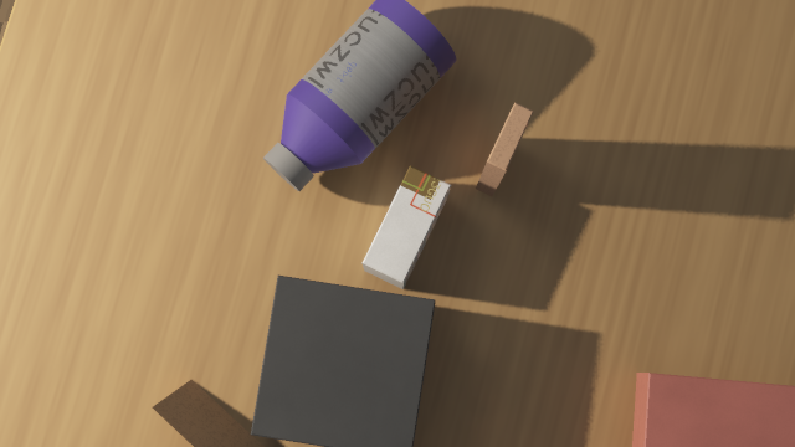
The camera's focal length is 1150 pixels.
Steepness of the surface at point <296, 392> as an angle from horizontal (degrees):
0
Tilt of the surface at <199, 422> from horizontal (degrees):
66
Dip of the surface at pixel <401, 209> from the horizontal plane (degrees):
0
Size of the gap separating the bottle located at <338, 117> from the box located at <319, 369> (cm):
5
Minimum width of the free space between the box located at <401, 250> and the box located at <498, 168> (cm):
2
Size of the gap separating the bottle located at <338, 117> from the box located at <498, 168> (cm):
5
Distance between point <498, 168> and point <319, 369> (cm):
15
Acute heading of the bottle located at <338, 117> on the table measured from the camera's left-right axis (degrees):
48
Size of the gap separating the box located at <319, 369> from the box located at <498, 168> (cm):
8
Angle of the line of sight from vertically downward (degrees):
7
